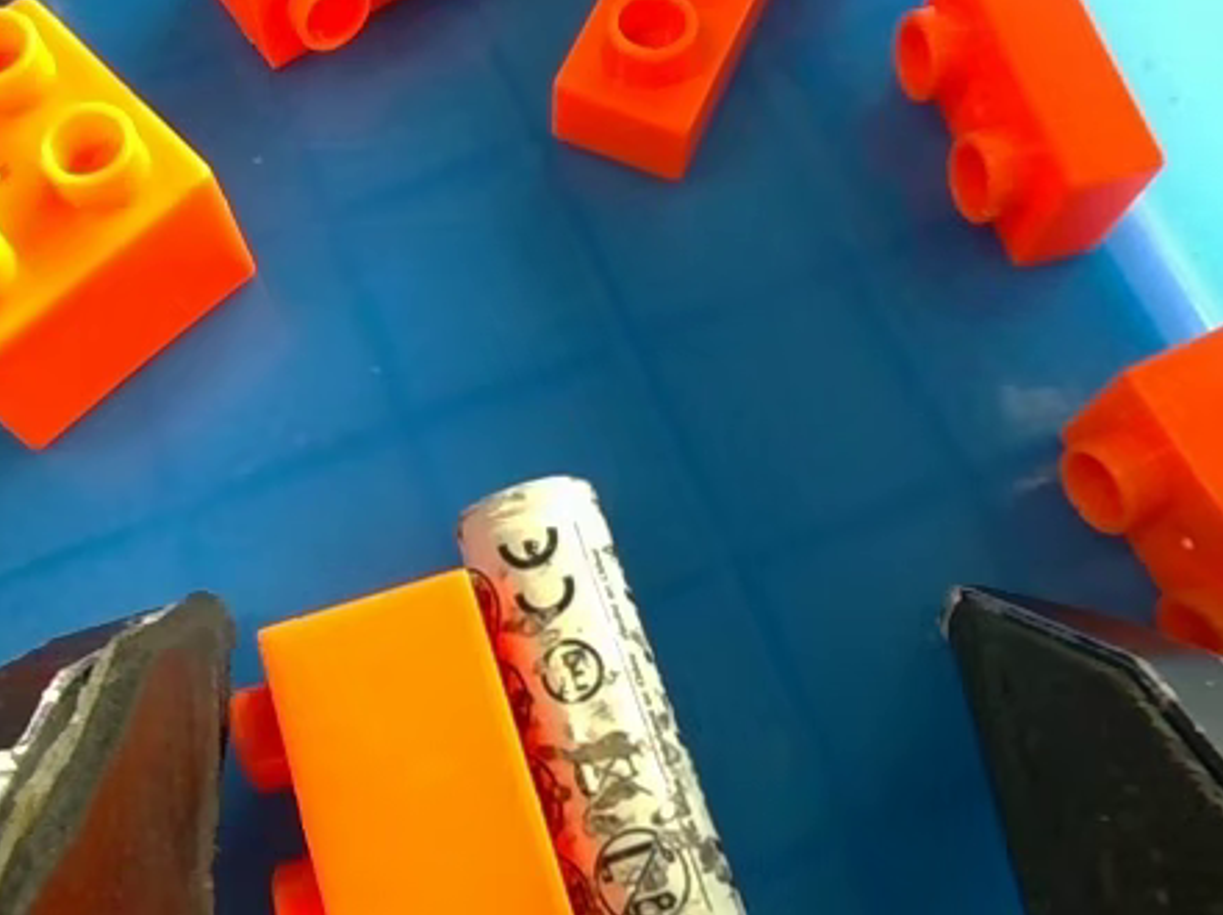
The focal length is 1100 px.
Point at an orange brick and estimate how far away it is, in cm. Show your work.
Location: (409, 780)
Endpoints: (303, 818), (521, 752)
Apparent size = sqrt((521 - 303)^2 + (818 - 752)^2) = 228 px
Real size ≈ 1.8 cm
Distance from the camera = focal length * real size / apparent size = 1100 * 1.8 / 228 = 8.7 cm
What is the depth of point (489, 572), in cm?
9.6
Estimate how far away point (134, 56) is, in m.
0.128
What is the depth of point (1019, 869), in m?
0.087
